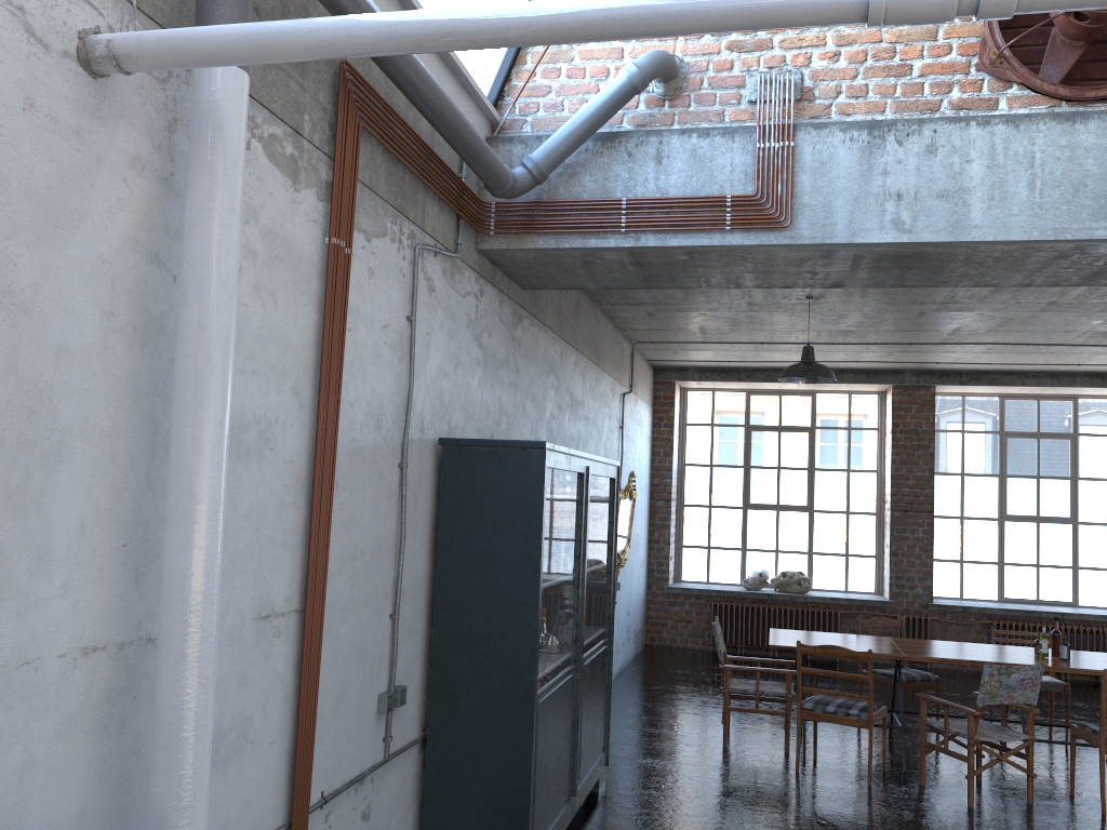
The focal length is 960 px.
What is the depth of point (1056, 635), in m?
7.751
